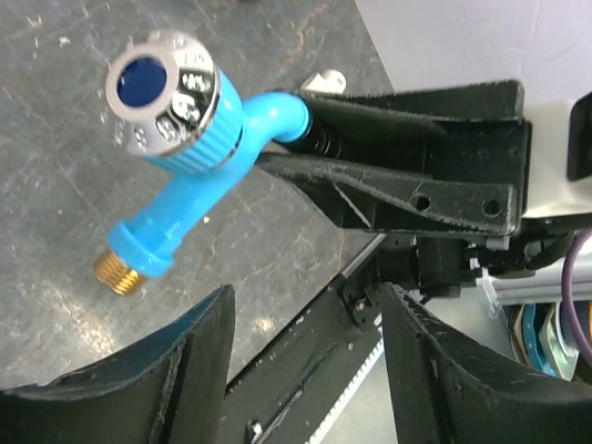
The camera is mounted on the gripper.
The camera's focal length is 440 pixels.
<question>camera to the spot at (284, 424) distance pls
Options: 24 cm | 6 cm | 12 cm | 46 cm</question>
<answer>46 cm</answer>
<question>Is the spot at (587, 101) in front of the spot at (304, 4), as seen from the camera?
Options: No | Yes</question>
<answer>Yes</answer>
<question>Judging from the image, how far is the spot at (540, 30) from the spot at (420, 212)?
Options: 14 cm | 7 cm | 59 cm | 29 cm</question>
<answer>59 cm</answer>
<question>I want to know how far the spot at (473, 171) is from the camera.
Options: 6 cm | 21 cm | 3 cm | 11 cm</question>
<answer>21 cm</answer>
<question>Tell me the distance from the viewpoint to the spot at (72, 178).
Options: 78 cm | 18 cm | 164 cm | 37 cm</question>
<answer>37 cm</answer>
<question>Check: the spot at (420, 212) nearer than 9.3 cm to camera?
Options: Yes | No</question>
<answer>No</answer>
